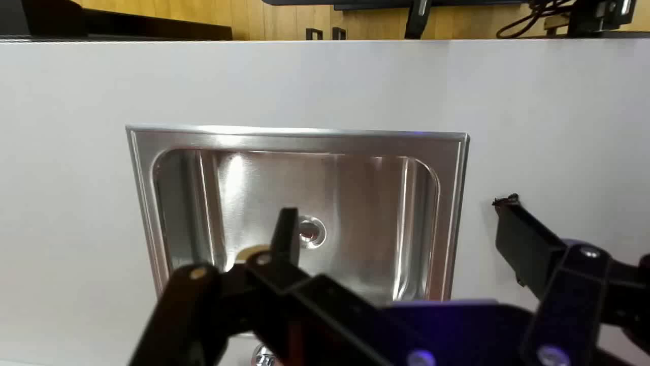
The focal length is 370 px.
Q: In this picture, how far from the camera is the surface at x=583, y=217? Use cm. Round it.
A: The surface at x=583, y=217 sits about 48 cm away.
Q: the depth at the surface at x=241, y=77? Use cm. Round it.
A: The camera is 50 cm from the surface at x=241, y=77.
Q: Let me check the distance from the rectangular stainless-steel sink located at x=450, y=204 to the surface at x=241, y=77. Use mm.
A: I get 330 mm.
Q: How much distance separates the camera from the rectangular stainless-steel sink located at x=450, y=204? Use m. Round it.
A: I'd estimate 0.51 m.
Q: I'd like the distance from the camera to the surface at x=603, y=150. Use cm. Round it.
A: It's roughly 45 cm from the lens.
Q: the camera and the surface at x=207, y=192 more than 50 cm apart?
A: yes
